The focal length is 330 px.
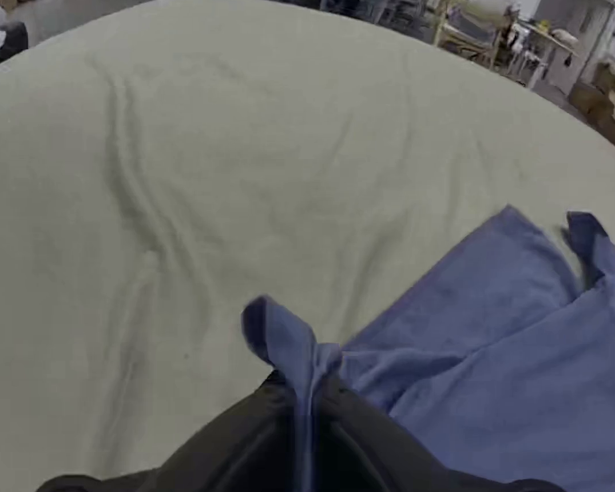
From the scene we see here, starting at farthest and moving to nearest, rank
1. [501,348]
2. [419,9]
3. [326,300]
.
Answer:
[419,9], [326,300], [501,348]

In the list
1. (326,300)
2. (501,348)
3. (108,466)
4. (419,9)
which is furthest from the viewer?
(419,9)

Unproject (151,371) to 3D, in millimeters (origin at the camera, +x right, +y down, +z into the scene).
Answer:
(-102, 83, 189)

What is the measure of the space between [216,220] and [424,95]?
50.9cm

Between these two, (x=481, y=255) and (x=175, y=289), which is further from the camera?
(x=481, y=255)

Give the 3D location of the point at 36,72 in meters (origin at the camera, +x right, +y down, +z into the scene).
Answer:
(-0.528, -0.331, 0.423)

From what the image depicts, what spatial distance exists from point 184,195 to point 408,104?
42.0 centimetres

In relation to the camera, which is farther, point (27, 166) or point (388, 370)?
point (27, 166)

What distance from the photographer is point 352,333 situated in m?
0.233

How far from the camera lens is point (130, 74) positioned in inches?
17.14

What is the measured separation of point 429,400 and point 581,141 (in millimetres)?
1030

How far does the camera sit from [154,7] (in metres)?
0.799

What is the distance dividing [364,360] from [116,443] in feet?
0.526

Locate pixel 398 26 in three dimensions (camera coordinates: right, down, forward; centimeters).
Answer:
(119.0, -282.7, 347.3)

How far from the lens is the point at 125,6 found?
2717 mm

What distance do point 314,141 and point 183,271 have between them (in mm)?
228

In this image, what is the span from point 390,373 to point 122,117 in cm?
41.1

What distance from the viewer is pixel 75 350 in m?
0.180

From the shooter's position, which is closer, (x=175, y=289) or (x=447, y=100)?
(x=175, y=289)

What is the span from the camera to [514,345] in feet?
0.640

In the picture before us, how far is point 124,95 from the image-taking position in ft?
1.276

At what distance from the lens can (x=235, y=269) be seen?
0.249 metres

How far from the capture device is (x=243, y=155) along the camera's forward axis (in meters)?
0.339
